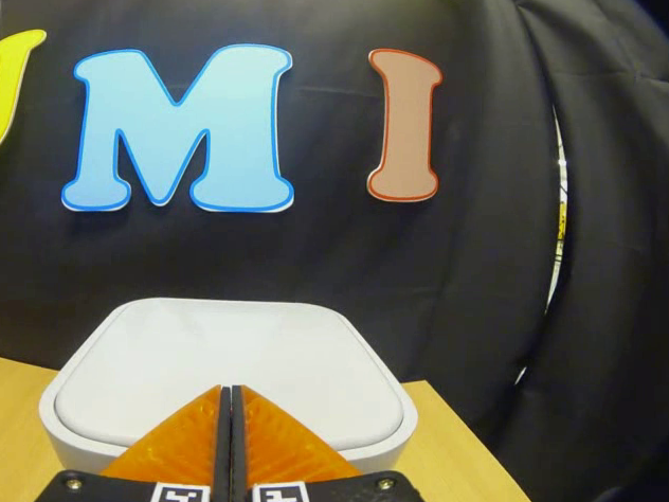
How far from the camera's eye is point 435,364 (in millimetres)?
661

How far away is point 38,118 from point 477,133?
29.53 inches

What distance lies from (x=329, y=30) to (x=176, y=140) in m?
0.323

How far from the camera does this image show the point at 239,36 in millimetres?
393

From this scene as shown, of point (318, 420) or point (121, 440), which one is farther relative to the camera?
point (318, 420)

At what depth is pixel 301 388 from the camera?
0.567 ft

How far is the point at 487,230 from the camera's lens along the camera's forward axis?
60.3cm

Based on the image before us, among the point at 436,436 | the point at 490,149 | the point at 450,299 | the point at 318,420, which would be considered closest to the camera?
the point at 318,420

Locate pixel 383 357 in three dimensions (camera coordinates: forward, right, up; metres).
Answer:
(0.641, 0.109, -0.235)

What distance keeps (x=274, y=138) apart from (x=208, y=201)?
135mm

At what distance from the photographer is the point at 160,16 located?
0.347m

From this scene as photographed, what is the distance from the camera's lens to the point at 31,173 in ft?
1.090

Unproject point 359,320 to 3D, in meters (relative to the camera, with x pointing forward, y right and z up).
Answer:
(0.595, 0.049, -0.139)

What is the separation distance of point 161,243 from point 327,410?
0.376m

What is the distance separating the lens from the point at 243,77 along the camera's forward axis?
15.73 inches

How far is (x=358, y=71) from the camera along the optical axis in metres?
0.460

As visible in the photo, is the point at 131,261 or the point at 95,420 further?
the point at 131,261

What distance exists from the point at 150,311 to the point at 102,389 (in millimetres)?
114

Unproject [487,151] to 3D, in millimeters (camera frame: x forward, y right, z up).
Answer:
(574, 306, 204)

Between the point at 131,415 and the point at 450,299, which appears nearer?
the point at 131,415

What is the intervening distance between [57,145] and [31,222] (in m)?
0.145

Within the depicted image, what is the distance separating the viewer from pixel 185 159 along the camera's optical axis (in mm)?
396

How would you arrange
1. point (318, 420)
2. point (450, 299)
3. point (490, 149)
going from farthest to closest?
1. point (450, 299)
2. point (490, 149)
3. point (318, 420)
